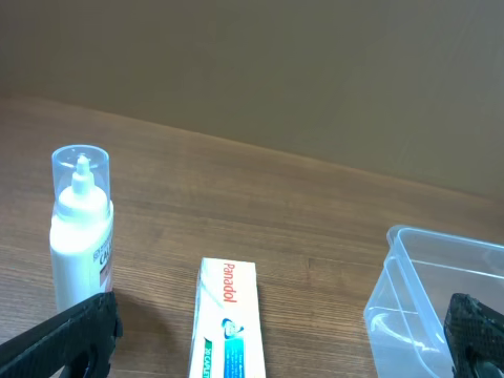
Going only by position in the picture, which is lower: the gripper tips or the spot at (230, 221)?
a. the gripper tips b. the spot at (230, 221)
a

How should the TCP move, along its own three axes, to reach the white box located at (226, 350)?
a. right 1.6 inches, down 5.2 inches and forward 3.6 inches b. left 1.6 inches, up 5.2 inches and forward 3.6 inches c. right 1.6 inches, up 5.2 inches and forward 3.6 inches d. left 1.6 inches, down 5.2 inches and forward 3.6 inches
d

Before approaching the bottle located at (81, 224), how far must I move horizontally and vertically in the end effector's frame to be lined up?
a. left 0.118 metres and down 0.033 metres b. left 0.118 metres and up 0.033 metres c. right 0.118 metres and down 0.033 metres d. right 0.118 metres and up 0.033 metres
a

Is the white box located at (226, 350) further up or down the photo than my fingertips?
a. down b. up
a

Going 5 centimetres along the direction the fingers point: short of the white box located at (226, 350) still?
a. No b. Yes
b

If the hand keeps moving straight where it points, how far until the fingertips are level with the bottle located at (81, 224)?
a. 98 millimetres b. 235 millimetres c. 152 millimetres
a

